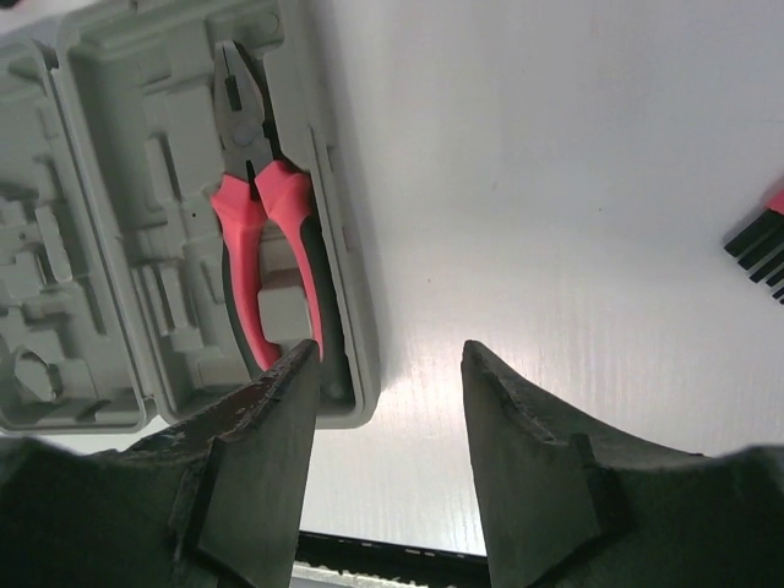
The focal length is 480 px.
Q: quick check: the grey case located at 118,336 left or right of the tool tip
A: Left.
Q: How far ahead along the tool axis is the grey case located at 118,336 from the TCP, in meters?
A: 0.068 meters.
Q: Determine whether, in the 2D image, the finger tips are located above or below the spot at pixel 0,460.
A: Above.
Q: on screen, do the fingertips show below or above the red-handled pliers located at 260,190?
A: Below.
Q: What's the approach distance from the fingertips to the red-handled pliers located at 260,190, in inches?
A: 3.2 inches.
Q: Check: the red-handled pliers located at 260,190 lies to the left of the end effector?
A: Yes.
